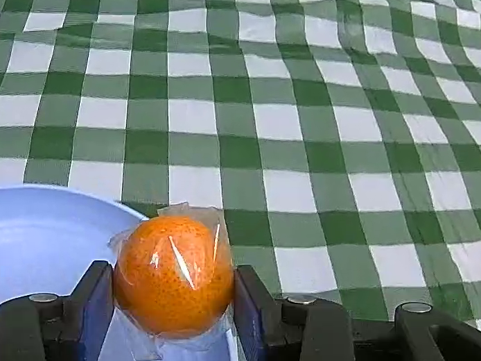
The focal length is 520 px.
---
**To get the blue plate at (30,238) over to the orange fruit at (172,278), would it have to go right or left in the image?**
right

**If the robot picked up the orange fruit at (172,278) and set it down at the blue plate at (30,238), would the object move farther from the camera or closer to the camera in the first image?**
farther

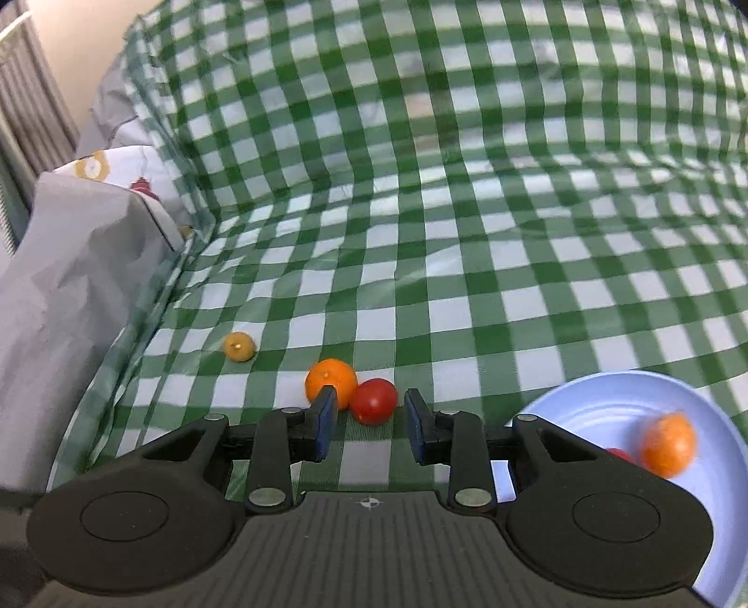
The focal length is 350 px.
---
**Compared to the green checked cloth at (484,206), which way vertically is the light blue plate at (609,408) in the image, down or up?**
down

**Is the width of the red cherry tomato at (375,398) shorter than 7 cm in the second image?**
yes

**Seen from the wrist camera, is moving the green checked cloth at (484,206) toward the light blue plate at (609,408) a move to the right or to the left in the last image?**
right

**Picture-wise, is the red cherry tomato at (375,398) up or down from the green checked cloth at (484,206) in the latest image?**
down

